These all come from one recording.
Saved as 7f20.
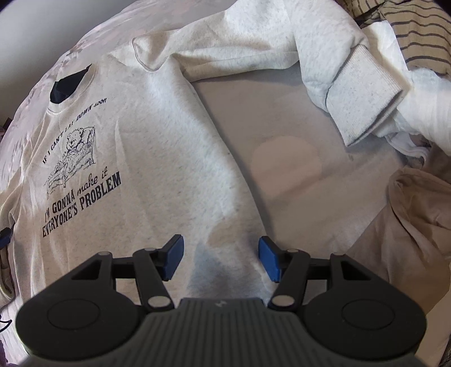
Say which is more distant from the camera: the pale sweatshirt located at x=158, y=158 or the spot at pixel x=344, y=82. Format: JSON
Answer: {"answer": "pale sweatshirt located at x=158, y=158"}
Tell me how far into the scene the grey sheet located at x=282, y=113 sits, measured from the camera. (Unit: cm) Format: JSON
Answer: {"answer_cm": 22.0}
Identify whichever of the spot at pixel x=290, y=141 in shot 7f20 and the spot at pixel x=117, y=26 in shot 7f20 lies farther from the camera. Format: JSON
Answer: {"answer": "spot at pixel x=117, y=26 in shot 7f20"}
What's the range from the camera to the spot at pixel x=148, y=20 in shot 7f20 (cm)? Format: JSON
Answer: {"answer_cm": 42.6}
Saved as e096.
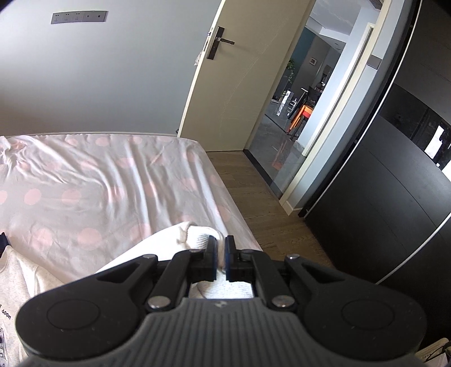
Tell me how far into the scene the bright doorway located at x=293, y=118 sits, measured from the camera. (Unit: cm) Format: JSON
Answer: {"answer_cm": 315.8}
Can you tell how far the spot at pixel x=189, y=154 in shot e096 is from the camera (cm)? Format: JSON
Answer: {"answer_cm": 92.8}
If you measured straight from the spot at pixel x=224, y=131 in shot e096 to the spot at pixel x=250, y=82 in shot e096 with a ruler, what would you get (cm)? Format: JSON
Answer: {"answer_cm": 50.6}
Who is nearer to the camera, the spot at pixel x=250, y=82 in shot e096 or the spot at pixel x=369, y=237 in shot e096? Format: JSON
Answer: {"answer": "spot at pixel x=369, y=237 in shot e096"}
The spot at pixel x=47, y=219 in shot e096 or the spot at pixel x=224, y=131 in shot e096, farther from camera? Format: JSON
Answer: {"answer": "spot at pixel x=224, y=131 in shot e096"}
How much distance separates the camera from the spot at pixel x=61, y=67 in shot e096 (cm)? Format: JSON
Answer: {"answer_cm": 97.2}
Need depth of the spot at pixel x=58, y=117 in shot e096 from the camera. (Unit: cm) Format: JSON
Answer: {"answer_cm": 119.8}
